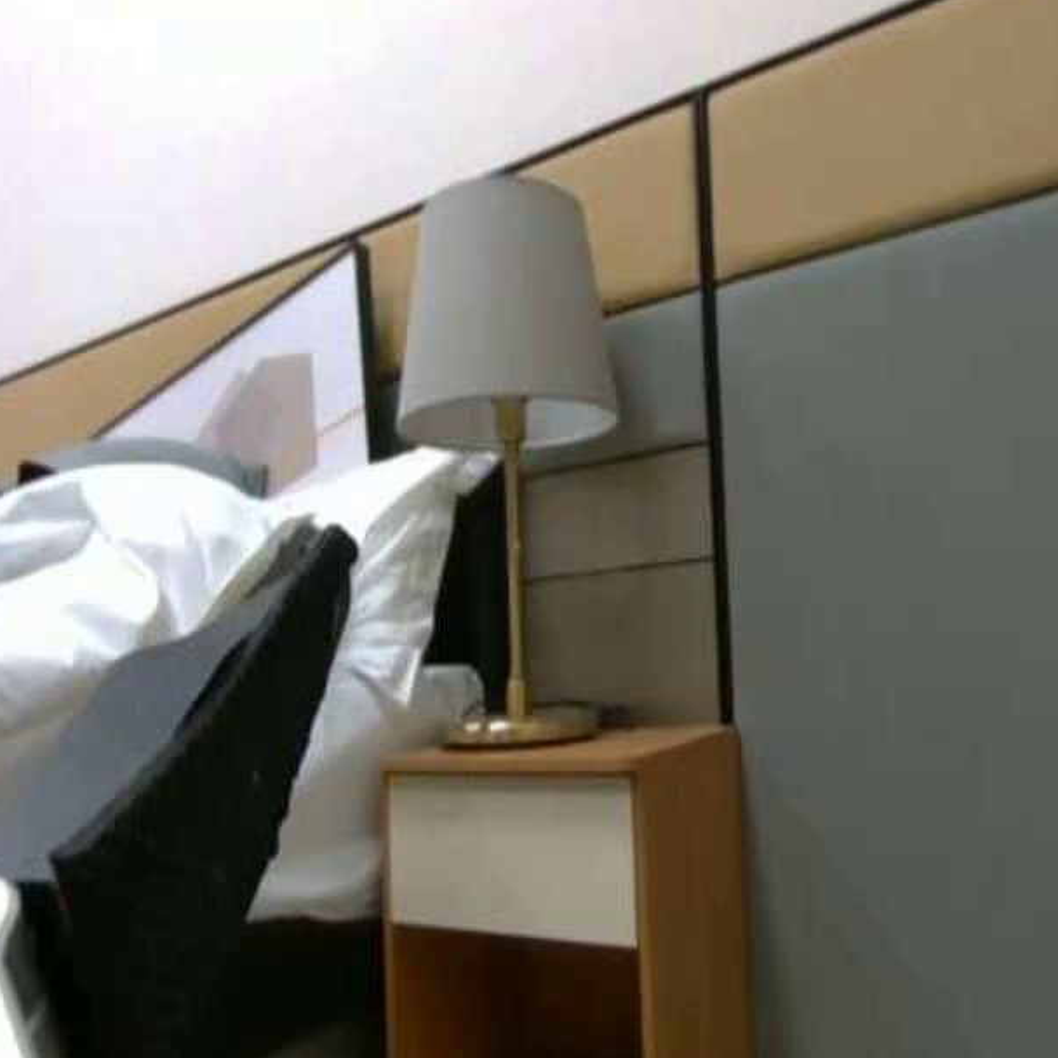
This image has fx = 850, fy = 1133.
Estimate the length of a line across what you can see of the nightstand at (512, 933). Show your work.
Actual size ≈ 46.4 cm
Edges: (384, 937), (744, 928)
Size in the image = √((744 − 384)² + (937 − 928)²) = 360 px
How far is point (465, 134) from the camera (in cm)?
140.5
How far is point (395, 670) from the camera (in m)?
1.127
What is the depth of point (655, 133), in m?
1.236
